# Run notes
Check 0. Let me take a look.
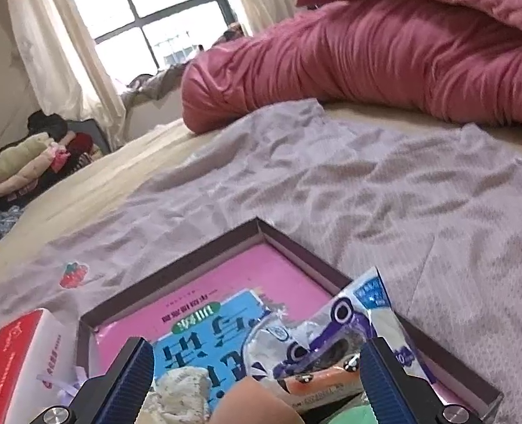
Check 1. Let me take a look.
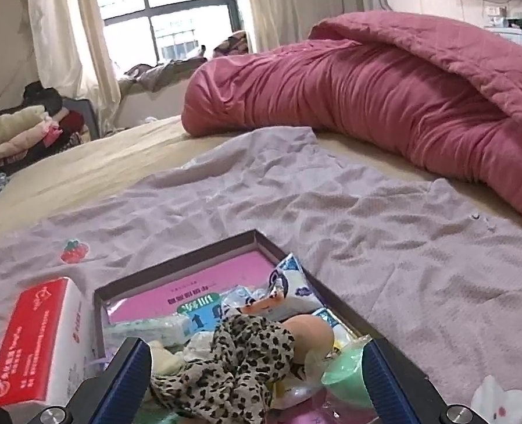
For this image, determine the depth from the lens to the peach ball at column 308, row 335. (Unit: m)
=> 0.249 m
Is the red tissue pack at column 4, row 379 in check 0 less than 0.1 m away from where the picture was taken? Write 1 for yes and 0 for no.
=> 0
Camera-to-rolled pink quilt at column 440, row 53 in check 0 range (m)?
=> 0.465 m
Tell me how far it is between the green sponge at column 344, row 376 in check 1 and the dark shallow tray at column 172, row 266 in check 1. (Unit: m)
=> 0.272 m
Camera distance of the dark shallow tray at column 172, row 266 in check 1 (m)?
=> 0.432 m
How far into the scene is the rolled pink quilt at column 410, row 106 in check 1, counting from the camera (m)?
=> 0.613 m
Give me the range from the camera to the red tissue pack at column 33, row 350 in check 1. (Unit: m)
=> 0.236 m
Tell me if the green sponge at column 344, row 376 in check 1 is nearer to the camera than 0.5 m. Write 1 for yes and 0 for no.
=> 1
